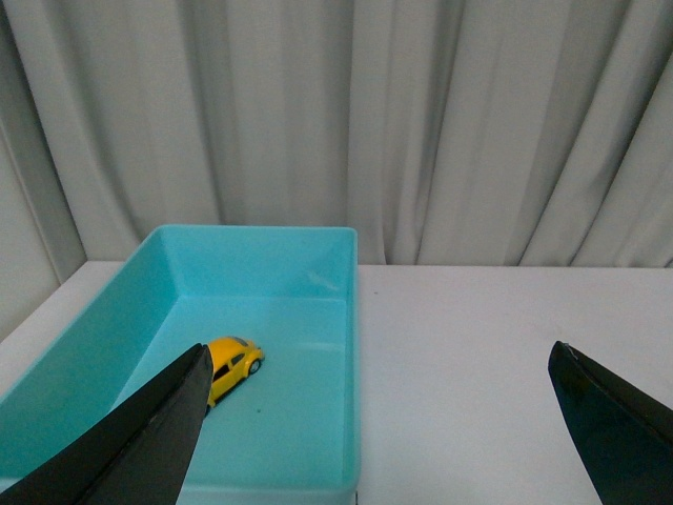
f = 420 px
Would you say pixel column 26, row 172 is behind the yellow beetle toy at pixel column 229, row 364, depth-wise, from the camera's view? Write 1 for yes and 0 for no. 1
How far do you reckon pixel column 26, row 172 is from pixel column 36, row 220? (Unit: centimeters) Around 6.1 cm, point to point.
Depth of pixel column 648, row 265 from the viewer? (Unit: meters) Pixel column 648, row 265 sits about 0.577 m away.
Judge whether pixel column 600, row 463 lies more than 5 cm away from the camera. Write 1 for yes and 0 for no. 1
